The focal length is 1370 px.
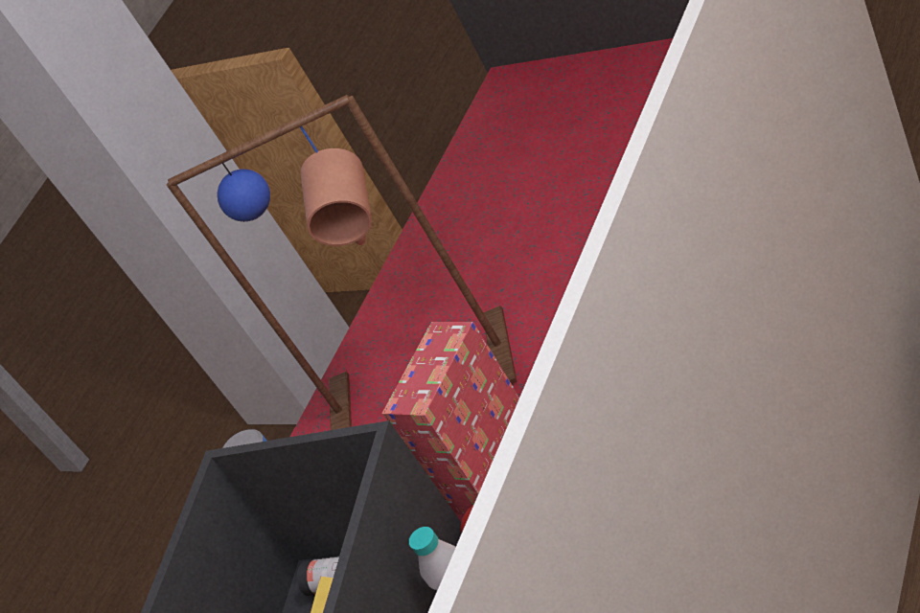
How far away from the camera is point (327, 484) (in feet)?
5.472

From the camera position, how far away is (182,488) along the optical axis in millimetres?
3180

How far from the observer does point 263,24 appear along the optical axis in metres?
4.871

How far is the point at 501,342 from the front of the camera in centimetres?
192.3

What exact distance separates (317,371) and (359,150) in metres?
0.994

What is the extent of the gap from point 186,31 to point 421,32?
124.8 cm

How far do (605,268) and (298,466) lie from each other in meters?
0.497

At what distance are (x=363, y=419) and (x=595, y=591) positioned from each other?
69.1cm

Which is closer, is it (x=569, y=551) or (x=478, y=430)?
(x=569, y=551)

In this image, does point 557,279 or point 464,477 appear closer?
point 464,477

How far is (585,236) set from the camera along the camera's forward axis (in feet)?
6.668

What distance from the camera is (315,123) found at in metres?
3.022

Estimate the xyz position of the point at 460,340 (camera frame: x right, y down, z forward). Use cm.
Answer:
(0.1, 4.1, 165.6)

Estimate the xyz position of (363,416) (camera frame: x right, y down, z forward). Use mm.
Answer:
(-137, 157, 1960)

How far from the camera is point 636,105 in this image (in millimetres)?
2216

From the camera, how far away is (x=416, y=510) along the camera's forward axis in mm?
1597

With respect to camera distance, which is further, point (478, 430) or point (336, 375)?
point (336, 375)

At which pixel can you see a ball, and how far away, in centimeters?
[243, 195], 170.2 centimeters
